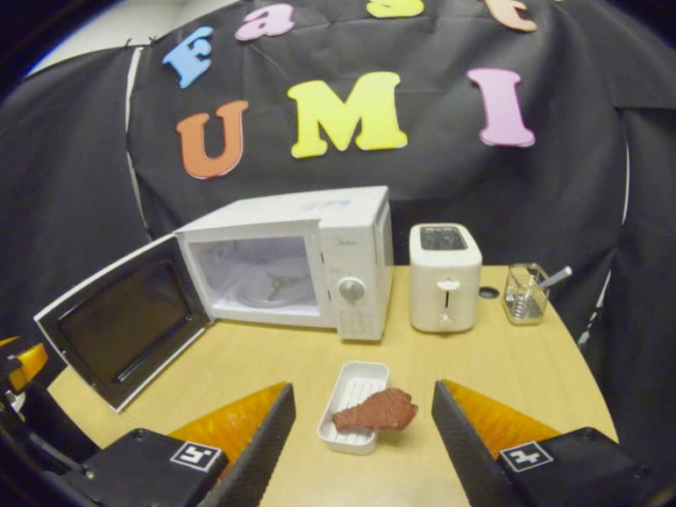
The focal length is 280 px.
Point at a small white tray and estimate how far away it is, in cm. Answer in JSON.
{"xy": [352, 397], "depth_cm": 37.9}
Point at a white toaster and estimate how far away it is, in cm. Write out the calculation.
Position in the image: (444, 275)
Opposite edges: (409, 278), (480, 278)
Span in the image = 480 - 409 = 71 px
Physical span: about 12.3 cm
Distance from the camera = focal length * physical span / span in the image = 280 * 12.3 / 71 = 48.5 cm
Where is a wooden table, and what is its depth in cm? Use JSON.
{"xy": [352, 482], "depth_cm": 25.6}
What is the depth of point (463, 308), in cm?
47.3
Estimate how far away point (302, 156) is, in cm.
80.8
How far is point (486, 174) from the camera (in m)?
0.69
